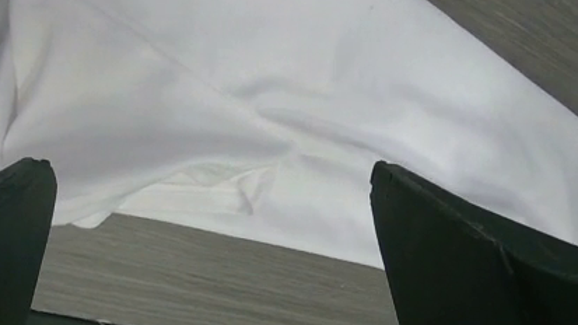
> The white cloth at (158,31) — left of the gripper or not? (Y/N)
Y
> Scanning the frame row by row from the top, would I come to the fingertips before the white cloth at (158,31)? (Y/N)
N.
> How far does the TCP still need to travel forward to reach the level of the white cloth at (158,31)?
That'd be 137 mm.
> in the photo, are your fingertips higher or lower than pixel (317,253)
The fingertips are higher in the photo.
